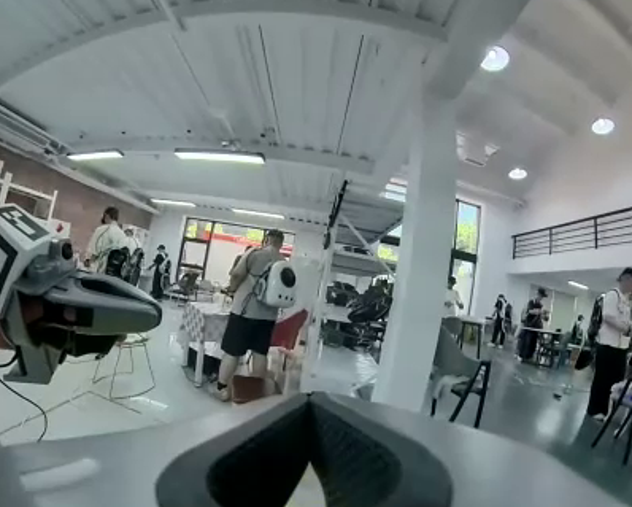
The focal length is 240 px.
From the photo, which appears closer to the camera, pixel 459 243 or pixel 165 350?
pixel 165 350

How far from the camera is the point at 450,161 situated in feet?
4.254

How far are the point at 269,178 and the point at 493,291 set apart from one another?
600.0 cm

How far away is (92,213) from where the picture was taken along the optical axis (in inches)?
150.42

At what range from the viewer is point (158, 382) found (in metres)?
1.779

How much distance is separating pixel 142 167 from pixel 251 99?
2866 millimetres

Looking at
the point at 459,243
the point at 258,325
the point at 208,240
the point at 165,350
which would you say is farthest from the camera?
the point at 459,243

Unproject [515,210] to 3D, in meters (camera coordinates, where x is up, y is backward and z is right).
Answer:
(1.326, -5.707, 5.674)

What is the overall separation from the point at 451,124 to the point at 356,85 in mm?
886

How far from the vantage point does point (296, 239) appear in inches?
211.79

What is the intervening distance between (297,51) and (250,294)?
6.301 feet

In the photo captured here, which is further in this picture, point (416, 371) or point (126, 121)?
point (126, 121)

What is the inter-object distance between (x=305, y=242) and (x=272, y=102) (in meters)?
3.492

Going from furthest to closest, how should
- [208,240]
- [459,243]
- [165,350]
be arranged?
[459,243]
[208,240]
[165,350]

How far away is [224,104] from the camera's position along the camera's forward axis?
2157 millimetres

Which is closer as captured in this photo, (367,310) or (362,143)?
(367,310)

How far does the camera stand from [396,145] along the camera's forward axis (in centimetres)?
209.5

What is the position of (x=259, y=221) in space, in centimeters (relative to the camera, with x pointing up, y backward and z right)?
(64.4, -472.0, -112.4)

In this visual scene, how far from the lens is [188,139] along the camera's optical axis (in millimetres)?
2811

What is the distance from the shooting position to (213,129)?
102.69 inches

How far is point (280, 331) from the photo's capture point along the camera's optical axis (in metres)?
2.714

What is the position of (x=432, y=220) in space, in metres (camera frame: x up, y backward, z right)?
(0.192, -1.256, 0.646)

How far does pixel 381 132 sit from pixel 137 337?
2.907 meters
